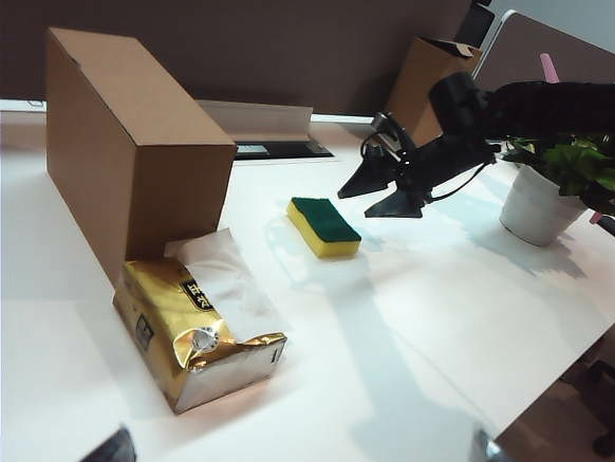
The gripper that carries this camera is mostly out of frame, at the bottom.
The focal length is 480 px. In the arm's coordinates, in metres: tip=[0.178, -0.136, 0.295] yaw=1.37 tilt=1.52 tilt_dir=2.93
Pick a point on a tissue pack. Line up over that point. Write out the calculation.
Tissue pack: at (196, 332)
Going straight down, the gripper lands: below the image
Gap right in the image ≈ -0.058 m
Gap up in the image ≈ 0.244 m
Image right, in the arm's axes = (cos(yaw), sin(yaw)) = (cos(1.37), sin(1.37)) = (0.199, 0.980)
Image up, in the arm's axes = (-sin(yaw), cos(yaw)) = (-0.980, 0.199)
Move = gap right × image right + gap up × image up = -0.058 × (0.199, 0.980) + 0.244 × (-0.980, 0.199) = (-0.251, -0.008) m
Target = tip + move = (0.178, -0.136) + (-0.251, -0.008) = (-0.073, -0.144) m
Length of the move = √((-0.251)² + (-0.008)²) = 0.251 m
Already lined up (within 0.02 m)? 0.251 ≥ 0.02, so no
